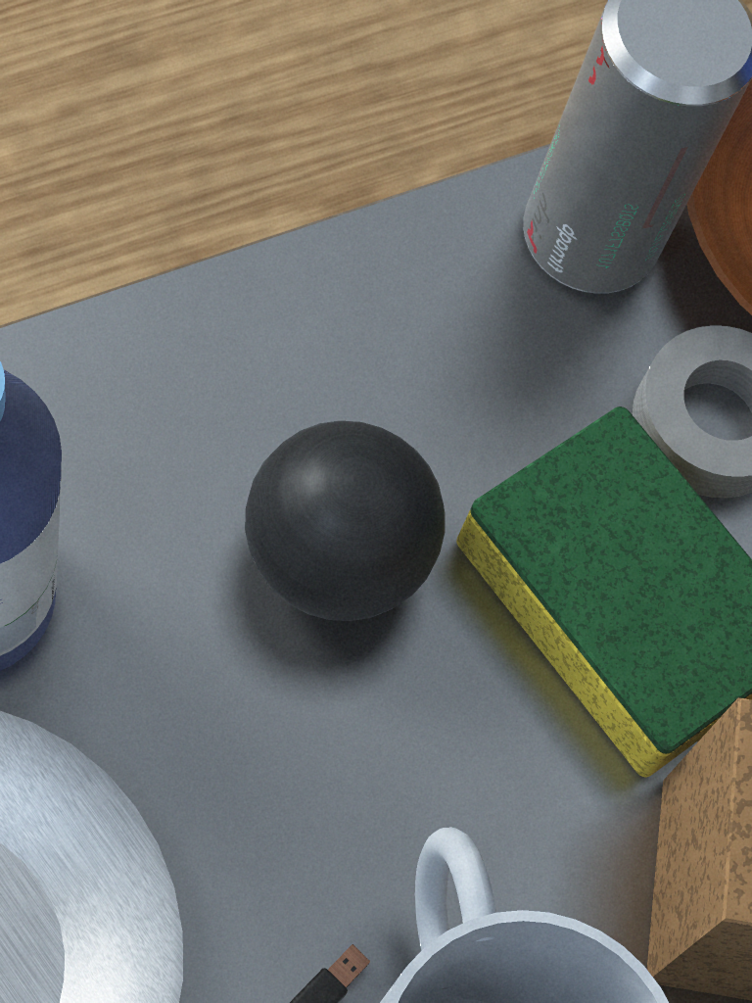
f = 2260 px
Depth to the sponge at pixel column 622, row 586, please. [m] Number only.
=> 0.758
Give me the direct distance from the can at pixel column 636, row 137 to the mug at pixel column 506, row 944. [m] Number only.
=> 0.268
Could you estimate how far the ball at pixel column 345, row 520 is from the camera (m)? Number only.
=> 0.720
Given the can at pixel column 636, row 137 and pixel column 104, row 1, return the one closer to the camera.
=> can at pixel column 636, row 137
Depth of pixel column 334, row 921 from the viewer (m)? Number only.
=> 0.733
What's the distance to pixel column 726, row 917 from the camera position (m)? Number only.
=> 0.659
